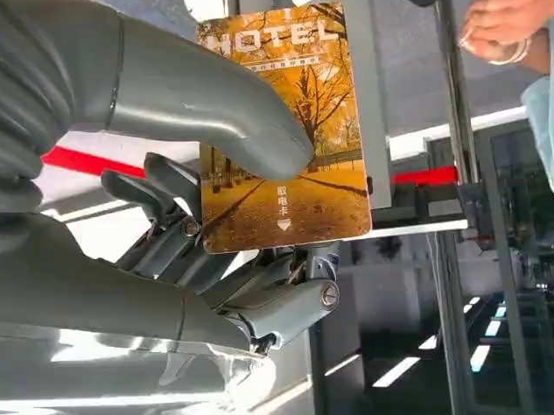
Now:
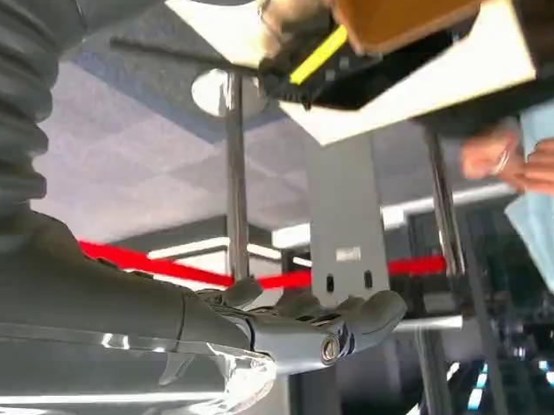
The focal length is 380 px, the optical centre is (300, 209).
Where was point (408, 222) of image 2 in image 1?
[427, 149]
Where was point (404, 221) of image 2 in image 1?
[424, 148]
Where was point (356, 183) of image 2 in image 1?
[359, 86]
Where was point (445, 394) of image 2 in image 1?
[461, 323]
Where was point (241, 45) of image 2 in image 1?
out of view
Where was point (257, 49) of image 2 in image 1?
out of view
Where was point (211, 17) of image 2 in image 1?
out of view
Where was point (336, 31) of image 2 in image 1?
out of view
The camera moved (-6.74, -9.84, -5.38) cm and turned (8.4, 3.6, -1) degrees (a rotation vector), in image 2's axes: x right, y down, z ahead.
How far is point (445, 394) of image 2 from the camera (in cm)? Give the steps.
Same point in image 1: (461, 323)
Lens distortion: small
Without the rotation = (461, 323) rotated by (-8.4, -3.6, 1) degrees = (439, 386)
Shift in y = 386 - 394 = -8 px, too small to triangulate
Estimated depth ~ 314.5 cm
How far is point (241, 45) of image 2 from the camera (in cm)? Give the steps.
Same point in image 1: out of view, so can't triangulate
Estimated depth ~ 39.8 cm
